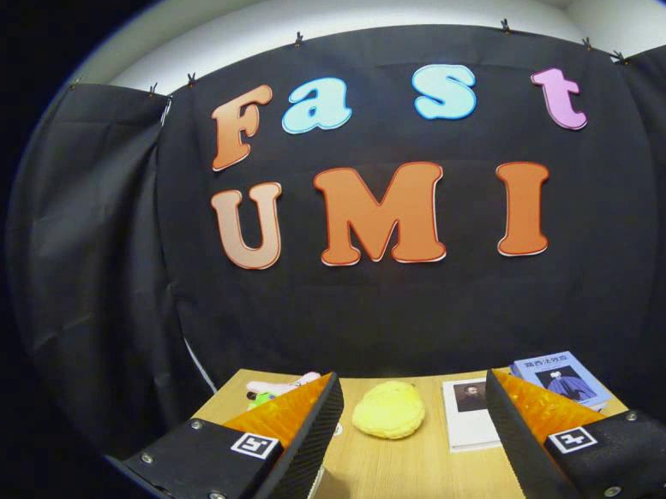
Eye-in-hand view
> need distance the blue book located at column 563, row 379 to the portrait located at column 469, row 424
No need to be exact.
Roughly 24 cm
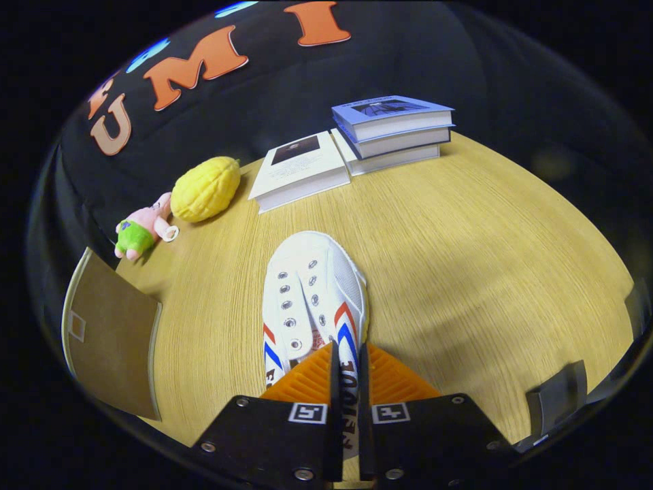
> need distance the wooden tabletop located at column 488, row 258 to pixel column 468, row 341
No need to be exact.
Roughly 9 cm
